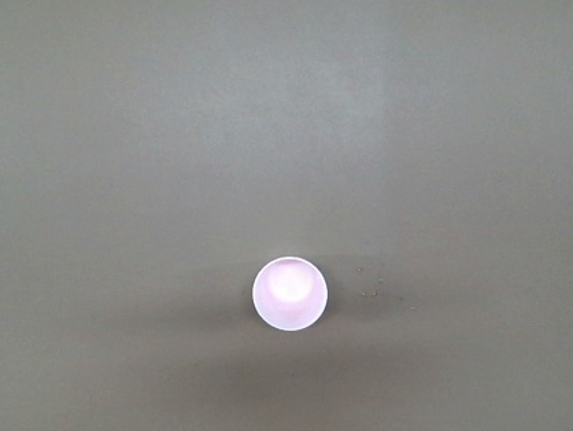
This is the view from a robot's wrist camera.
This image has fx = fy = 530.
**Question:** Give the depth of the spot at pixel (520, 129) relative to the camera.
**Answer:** It's roughly 607 mm from the lens.

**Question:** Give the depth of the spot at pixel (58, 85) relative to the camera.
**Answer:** It's roughly 607 mm from the lens.

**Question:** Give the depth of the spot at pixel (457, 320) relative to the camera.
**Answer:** It's roughly 623 mm from the lens.

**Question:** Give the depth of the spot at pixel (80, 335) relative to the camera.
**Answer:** It's roughly 629 mm from the lens.

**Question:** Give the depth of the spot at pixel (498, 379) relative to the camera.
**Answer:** It's roughly 628 mm from the lens.

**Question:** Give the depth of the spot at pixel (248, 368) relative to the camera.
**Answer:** It's roughly 630 mm from the lens.

